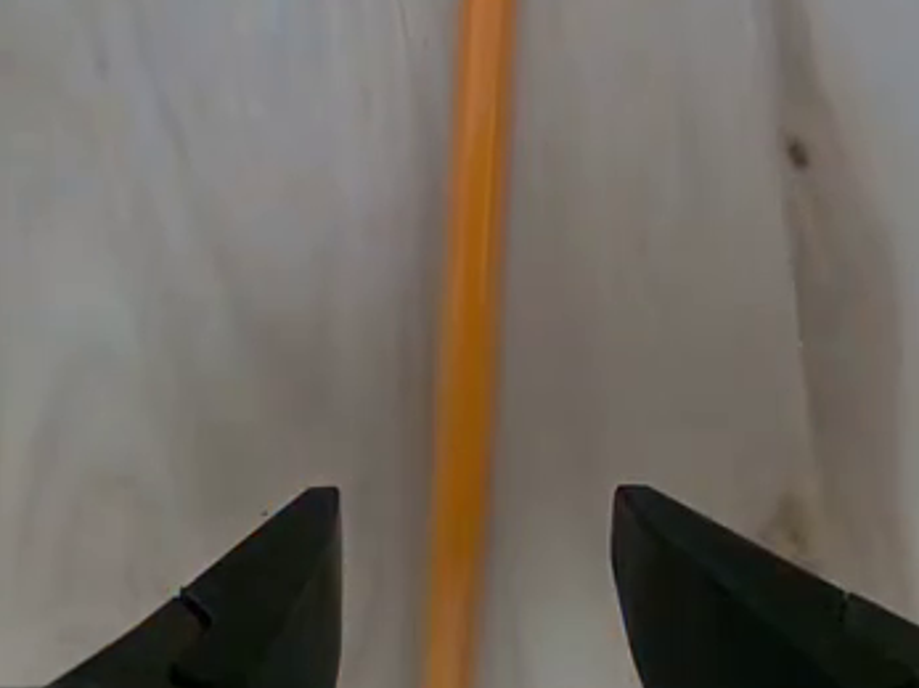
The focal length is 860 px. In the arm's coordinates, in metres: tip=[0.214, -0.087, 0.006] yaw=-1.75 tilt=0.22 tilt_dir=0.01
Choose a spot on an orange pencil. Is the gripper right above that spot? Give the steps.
Orange pencil: pixel (480, 313)
Spot straight below the gripper: (474, 470)
Gap right in the image ≈ 0.001 m
Gap up in the image ≈ 0.024 m
Image right, in the arm's axes = (cos(yaw), sin(yaw)) = (cos(-1.75), sin(-1.75)) = (-0.178, -0.984)
Image up, in the arm's axes = (-sin(yaw), cos(yaw)) = (0.984, -0.178)
Move = gap right × image right + gap up × image up = 0.001 × (-0.178, -0.984) + 0.024 × (0.984, -0.178) = (0.023, -0.005) m
Target = tip + move = (0.214, -0.087) + (0.023, -0.005) = (0.237, -0.092) m
Length of the move = √(0.023² + (-0.005)²) = 0.024 m
Lined up (within 0.02 m)? 0.024 ≥ 0.02, so no
